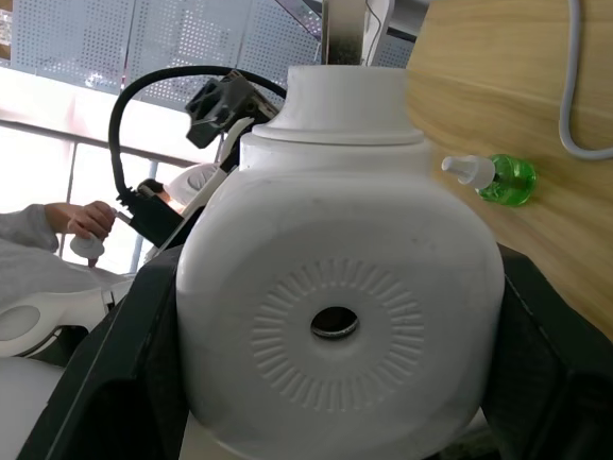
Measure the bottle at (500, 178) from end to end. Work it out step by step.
Actual span ~ 8.5 cm
Edge pixels: (442, 163), (533, 187)
Apparent span = sqrt((533 - 442)**2 + (187 - 163)**2) = 94 px
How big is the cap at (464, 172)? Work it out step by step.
Actual span ~ 3.9 cm
Edge pixels: (448, 172), (494, 172)
Apparent span = 494 - 448 = 46 px
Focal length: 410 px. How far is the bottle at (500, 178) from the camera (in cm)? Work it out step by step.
Depth = focal length * actual span / apparent span = 410 * 8.5 / 94 = 37.1 cm
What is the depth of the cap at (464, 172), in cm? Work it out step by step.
Depth = focal length * actual span / apparent span = 410 * 3.9 / 46 = 34.8 cm
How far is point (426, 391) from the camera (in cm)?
7.2
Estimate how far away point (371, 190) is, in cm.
6.5
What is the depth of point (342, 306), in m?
0.070
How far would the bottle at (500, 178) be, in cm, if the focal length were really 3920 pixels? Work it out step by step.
Depth = focal length * actual span / apparent span = 3920 * 8.5 / 94 = 354.5 cm
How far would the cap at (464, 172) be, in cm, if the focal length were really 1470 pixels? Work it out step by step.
Depth = focal length * actual span / apparent span = 1470 * 3.9 / 46 = 124.6 cm
